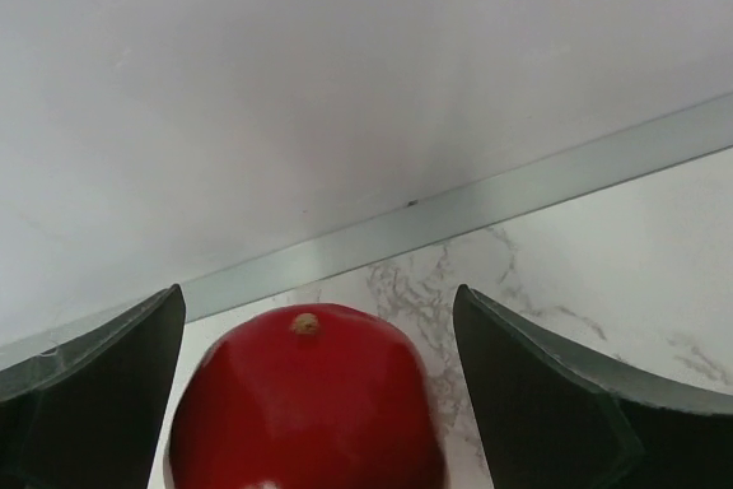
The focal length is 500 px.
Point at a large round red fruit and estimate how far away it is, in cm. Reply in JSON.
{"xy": [304, 434], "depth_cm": 9.9}
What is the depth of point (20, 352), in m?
0.246
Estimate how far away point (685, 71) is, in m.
0.153
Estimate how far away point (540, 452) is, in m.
0.091
